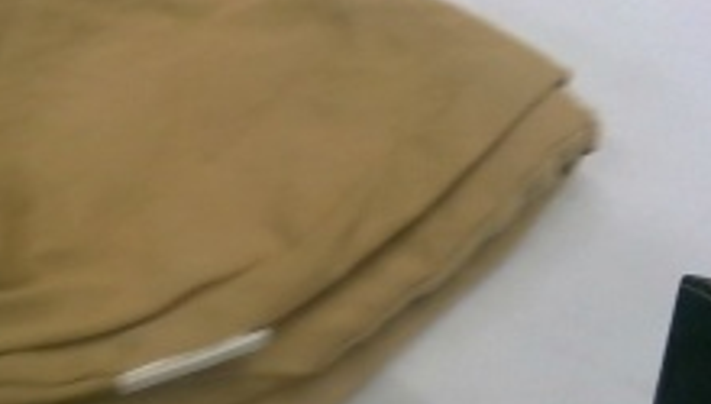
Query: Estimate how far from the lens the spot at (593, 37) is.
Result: Maybe 8.0 inches.
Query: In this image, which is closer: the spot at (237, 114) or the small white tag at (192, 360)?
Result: The small white tag at (192, 360) is closest.
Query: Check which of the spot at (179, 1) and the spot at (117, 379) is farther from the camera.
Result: The spot at (179, 1) lies farther out.
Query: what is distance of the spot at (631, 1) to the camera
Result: 8.3 inches or so.
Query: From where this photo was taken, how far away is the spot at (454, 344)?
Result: Somewhere near 6.2 inches.
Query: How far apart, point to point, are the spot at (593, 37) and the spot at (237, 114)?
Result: Best guess: 3.9 inches.
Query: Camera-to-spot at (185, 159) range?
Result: Its depth is about 6.3 inches.
